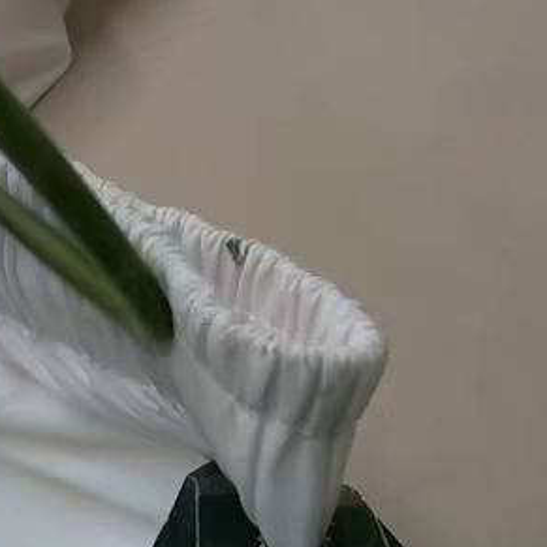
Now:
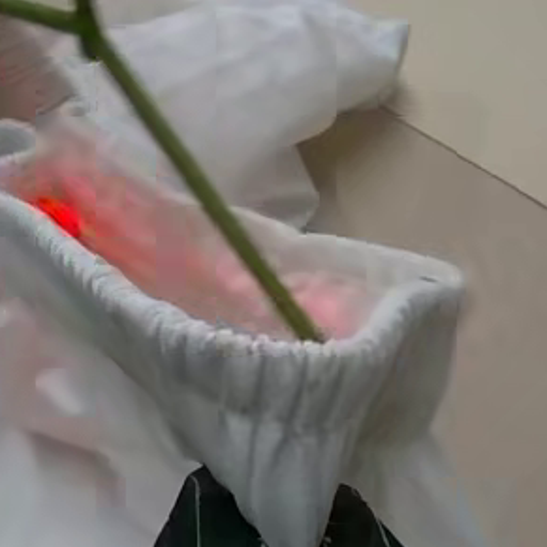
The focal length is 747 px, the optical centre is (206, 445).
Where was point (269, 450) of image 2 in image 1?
moved
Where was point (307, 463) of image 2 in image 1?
moved
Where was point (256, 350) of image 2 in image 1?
moved
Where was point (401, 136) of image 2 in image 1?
out of view
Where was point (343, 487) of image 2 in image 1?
on the gripper
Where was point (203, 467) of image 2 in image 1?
on the gripper
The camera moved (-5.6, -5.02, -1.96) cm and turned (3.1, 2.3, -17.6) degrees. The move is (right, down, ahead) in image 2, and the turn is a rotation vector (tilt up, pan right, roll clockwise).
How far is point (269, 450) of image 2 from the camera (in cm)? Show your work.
Match in image 1: it moved, so can't triangulate
Estimated depth ≈ 6.9 cm
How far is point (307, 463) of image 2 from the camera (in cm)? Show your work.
Match in image 1: it moved, so can't triangulate
Estimated depth ≈ 6.9 cm
